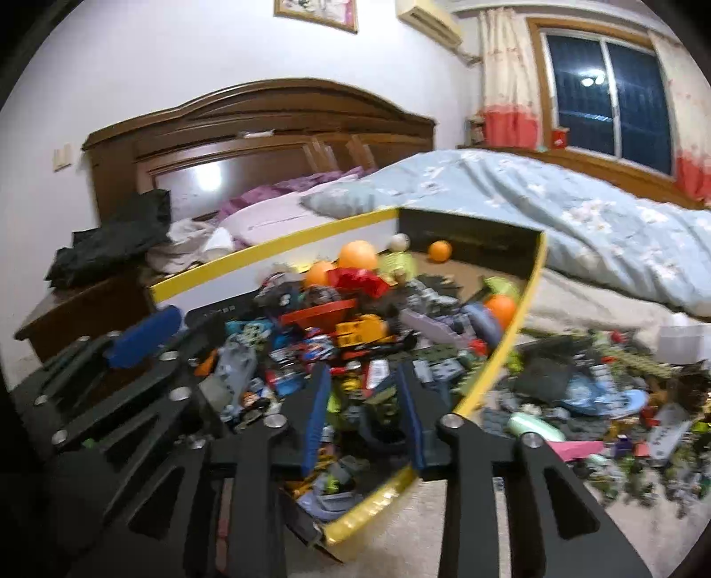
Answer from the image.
- What is the depth value of the spot at pixel (350, 505)? Tell me briefly.
- In camera coordinates, the spot at pixel (350, 505) has a depth of 4.5 inches.
- What is the depth value of the spot at pixel (470, 206)? Tell me briefly.
- In camera coordinates, the spot at pixel (470, 206) has a depth of 24.8 inches.
- What is the depth value of the spot at pixel (301, 282)? Tell me briefly.
- In camera coordinates, the spot at pixel (301, 282) has a depth of 10.5 inches.
- What is the depth value of the spot at pixel (487, 339)? Tell me briefly.
- In camera coordinates, the spot at pixel (487, 339) has a depth of 8.0 inches.
- What is the depth value of the spot at pixel (359, 197)? Tell me briefly.
- In camera coordinates, the spot at pixel (359, 197) has a depth of 28.7 inches.
- What is the depth value of the spot at pixel (339, 70)? Tell me briefly.
- In camera coordinates, the spot at pixel (339, 70) has a depth of 43.3 inches.
